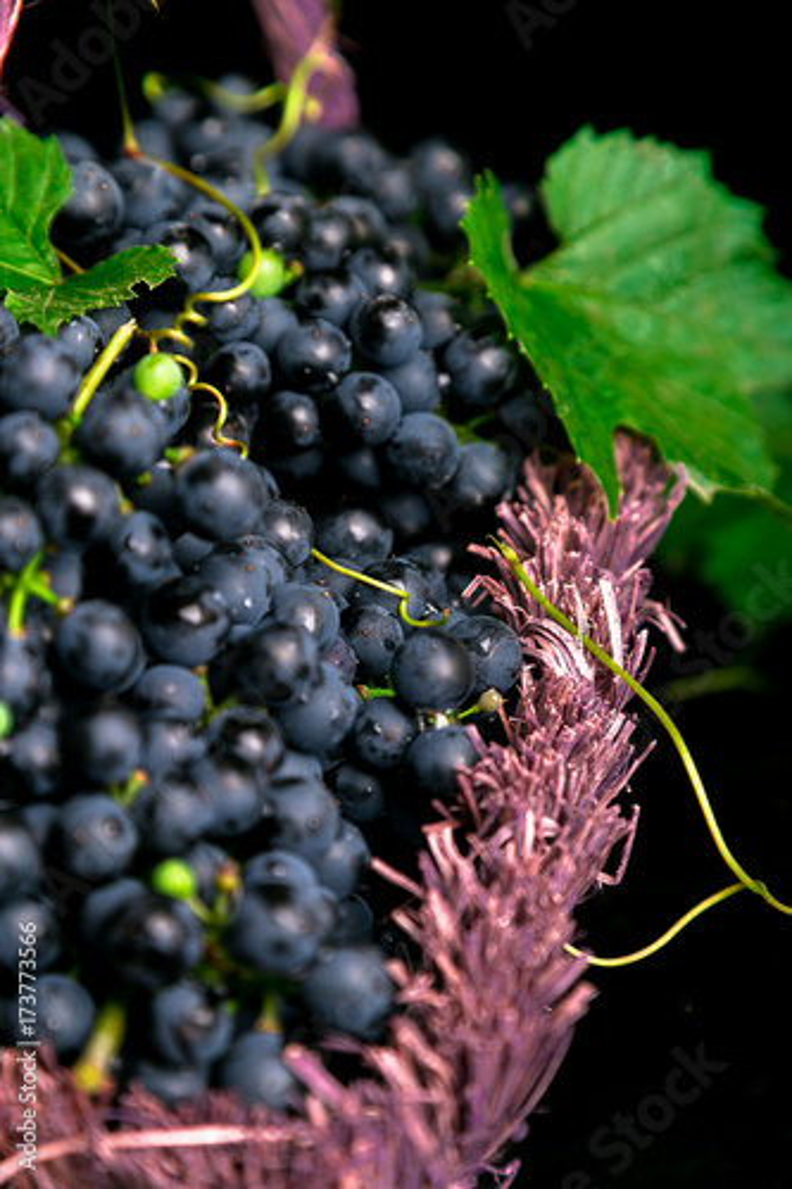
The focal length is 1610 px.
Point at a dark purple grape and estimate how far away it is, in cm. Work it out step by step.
Location: (220, 495)
Endpoints: (186, 462), (253, 529)
Size in pixels = sqrt((253 - 186)^2 + (529 - 462)^2) = 95 px
Real size: about 1.5 cm
Depth = focal length * real size / size in pixels = 1610 * 1.5 / 95 = 25.4 cm
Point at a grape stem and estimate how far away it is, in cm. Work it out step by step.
Location: (681, 752)
Endpoints: (491, 538), (790, 914)
Size in pixels = sqrt((790 - 491)^2 + (914 - 538)^2) = 480 px
Real size: about 8.7 cm
Depth = focal length * real size / size in pixels = 1610 * 8.7 / 480 = 29.2 cm
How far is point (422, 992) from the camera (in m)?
0.25
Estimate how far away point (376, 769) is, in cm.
27.8
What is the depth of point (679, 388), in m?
0.35
